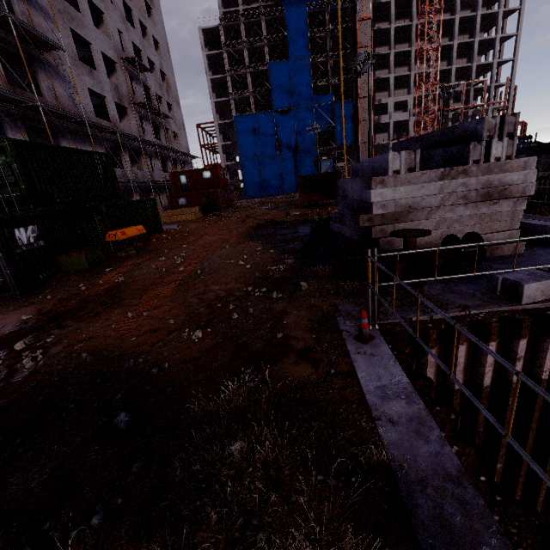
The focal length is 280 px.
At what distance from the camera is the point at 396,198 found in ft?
22.6

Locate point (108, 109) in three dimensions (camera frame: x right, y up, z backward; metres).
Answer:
(-15.38, 15.30, -25.44)

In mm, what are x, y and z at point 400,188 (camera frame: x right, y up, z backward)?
(3121, 2141, -6816)

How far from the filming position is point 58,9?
65.9ft

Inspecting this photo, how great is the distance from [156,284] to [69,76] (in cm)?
2016

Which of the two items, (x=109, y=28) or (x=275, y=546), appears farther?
(x=109, y=28)

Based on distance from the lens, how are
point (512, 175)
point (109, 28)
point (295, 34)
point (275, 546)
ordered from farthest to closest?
point (295, 34) → point (109, 28) → point (512, 175) → point (275, 546)

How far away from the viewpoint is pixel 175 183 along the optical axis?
3303 cm

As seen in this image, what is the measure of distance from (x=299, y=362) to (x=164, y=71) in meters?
51.2

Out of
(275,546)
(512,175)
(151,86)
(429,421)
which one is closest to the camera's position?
(275,546)

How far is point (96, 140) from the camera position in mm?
22812

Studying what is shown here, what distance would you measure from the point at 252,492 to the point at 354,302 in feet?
13.3

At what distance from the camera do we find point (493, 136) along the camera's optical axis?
6.50 metres

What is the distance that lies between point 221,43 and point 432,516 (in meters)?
76.6

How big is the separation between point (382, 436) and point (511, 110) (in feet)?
279

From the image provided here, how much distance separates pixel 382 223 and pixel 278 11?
64154 millimetres

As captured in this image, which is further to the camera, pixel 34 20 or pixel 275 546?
pixel 34 20

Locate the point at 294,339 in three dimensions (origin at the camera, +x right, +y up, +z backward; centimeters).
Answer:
(33, -110, -474)

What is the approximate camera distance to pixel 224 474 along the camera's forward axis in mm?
2416

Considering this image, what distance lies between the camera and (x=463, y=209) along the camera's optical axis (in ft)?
22.7

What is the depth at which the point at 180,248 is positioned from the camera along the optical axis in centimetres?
1287

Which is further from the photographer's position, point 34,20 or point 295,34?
point 295,34

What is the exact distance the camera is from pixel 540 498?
19.0ft
